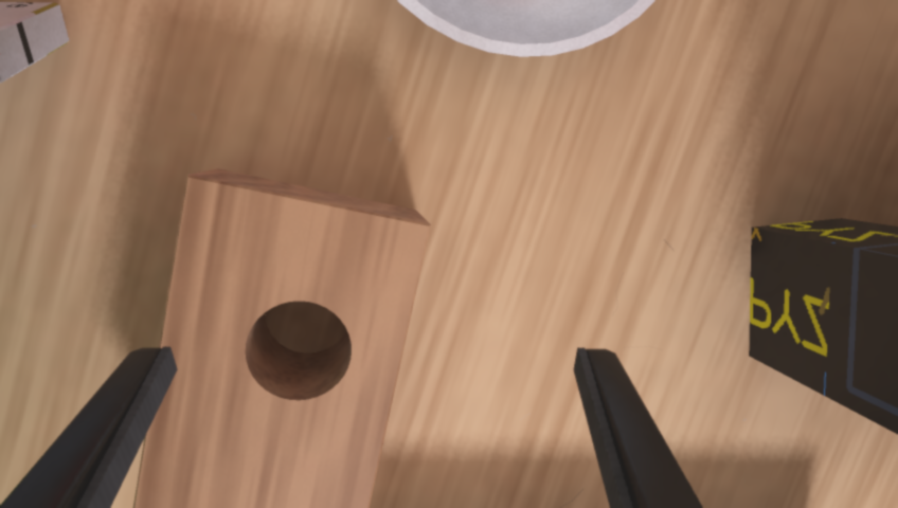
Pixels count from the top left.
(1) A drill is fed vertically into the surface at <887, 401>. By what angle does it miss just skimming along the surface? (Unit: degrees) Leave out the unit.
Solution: 0
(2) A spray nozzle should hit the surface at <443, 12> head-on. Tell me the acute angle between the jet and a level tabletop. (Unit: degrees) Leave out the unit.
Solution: 34
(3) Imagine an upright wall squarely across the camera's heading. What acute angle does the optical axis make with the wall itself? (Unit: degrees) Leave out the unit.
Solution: 13
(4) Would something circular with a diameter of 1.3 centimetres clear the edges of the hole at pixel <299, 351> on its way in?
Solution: yes
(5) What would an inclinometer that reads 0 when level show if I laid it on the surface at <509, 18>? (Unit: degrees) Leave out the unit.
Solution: 43
